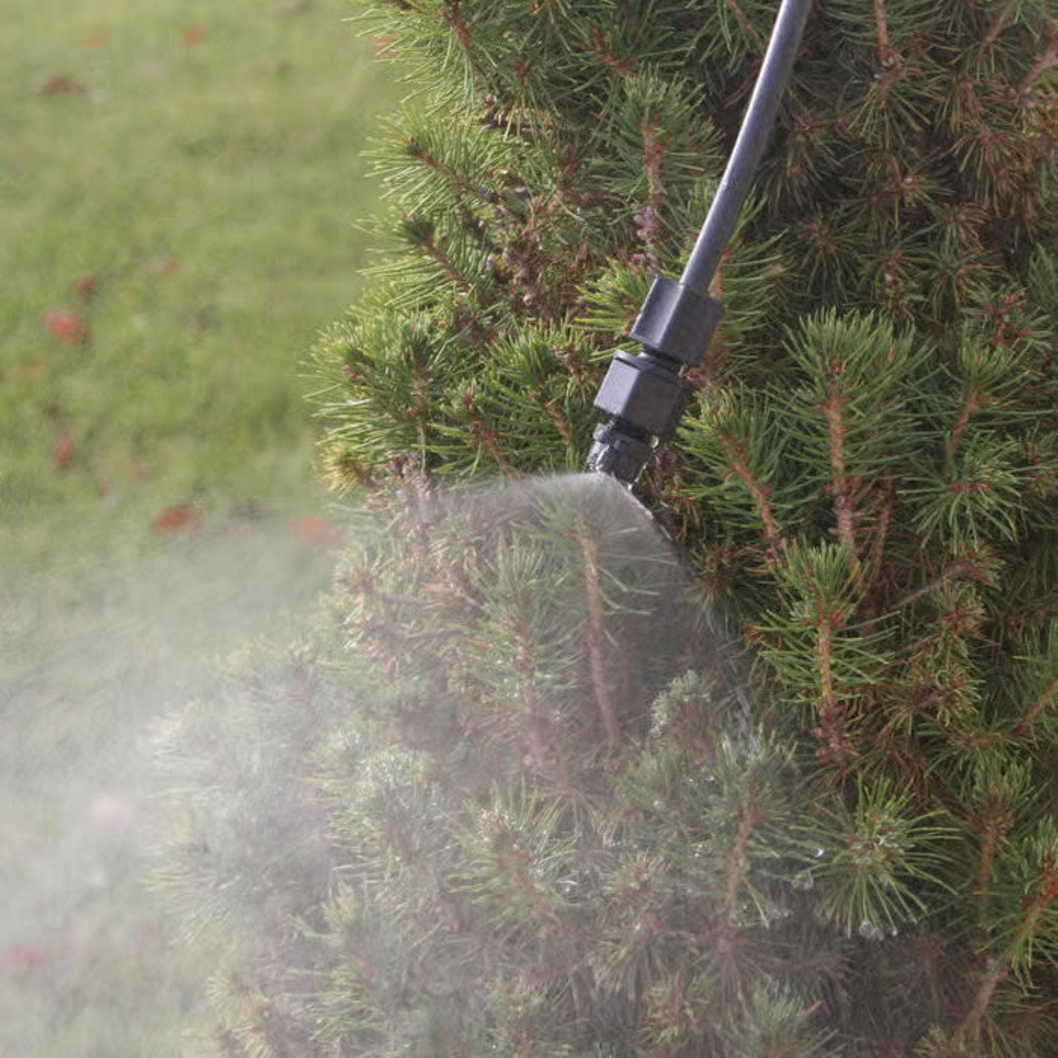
Query: If I'm looking through this camera, how far away is the brown pine branch seen at (599, 643) in millimeters? A rough figure will do.
Result: 632 millimeters
Query: Measure the straight-line distance from the brown pine branch seen at (599, 643) to the black plastic nozzle fitting seen at (652, 378). Give it in millimeters. A rough figure will do.
Result: 106 millimeters
Query: Please report the distance between the lens and the spot at (884, 854). Give it in millimeters. A rough figure will do.
Result: 595 millimeters
Query: Is the spot at (517, 278) set back farther from the camera than the black plastic nozzle fitting seen at (652, 378)? True or false?
Result: true
Query: quick q: the spot at (845, 91) under 1500 millimeters from the cam? True or false?
Result: true
